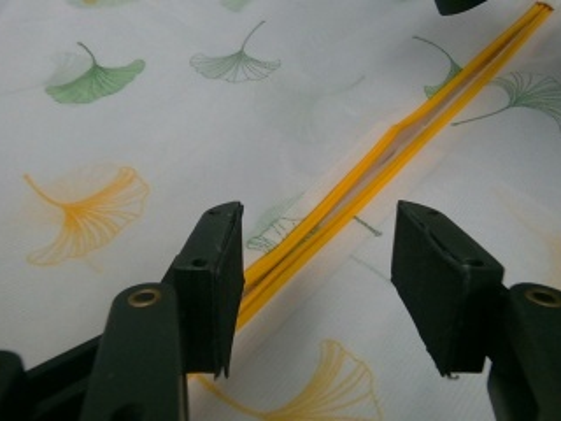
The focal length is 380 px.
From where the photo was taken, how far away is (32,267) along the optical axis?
0.483 feet

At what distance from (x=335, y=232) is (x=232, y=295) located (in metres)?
0.08

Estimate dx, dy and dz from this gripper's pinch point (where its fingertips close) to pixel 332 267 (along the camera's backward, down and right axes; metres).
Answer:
(-0.035, 0.015, 0.011)

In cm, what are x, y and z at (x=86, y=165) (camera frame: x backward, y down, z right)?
(-17.8, -2.1, -9.1)

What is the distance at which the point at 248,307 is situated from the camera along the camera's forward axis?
139 millimetres

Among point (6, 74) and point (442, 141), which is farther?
point (6, 74)

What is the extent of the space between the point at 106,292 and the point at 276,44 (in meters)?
0.17

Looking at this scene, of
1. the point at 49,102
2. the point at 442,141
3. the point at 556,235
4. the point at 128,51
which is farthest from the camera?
the point at 128,51

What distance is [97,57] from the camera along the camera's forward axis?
0.755 feet

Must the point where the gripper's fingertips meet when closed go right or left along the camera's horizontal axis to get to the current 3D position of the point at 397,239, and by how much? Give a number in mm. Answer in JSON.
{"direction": "right", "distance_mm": 22}

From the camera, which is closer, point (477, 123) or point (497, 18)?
point (477, 123)

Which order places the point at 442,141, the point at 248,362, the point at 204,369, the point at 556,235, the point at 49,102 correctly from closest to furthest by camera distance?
the point at 204,369, the point at 248,362, the point at 556,235, the point at 442,141, the point at 49,102

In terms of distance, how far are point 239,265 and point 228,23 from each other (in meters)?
0.21

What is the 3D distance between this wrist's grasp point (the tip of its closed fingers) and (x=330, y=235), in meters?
0.04

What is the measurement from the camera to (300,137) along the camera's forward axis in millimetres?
187

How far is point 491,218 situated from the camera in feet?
0.52

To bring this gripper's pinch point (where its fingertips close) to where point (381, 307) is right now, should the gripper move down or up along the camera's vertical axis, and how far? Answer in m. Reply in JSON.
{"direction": "down", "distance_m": 0.028}

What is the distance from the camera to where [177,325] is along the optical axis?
6.1 centimetres

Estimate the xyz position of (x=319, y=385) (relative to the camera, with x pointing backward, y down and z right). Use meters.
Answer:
(-0.124, 0.057, 0.013)

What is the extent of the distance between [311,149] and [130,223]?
8.8 centimetres

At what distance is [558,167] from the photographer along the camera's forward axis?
0.565ft

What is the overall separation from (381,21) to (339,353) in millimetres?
209

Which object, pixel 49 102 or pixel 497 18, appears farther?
pixel 497 18

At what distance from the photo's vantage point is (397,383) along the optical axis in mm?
125

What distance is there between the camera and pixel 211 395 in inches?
4.79

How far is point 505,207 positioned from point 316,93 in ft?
0.35

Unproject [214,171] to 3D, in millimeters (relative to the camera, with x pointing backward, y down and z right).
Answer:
(-176, -18, -30)
